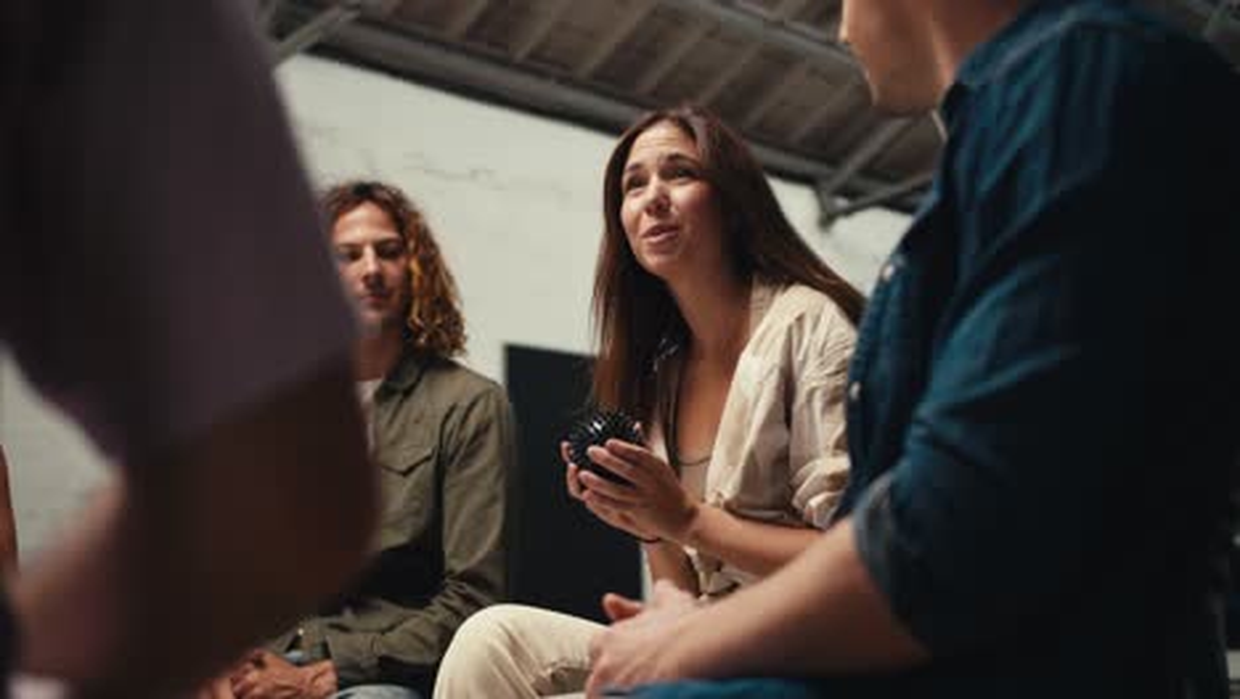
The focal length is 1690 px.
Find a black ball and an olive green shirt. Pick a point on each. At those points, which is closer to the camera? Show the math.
Black ball: pixel (600, 438), depth: about 212.8 cm
Olive green shirt: pixel (425, 528), depth: about 272.3 cm
Compare the depths: 212.8 < 272.3
Closer: black ball
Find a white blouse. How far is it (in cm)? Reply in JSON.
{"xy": [777, 422], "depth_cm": 226.3}
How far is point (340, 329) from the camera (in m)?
1.24
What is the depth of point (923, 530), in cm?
149.1
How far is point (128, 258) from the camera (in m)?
1.22
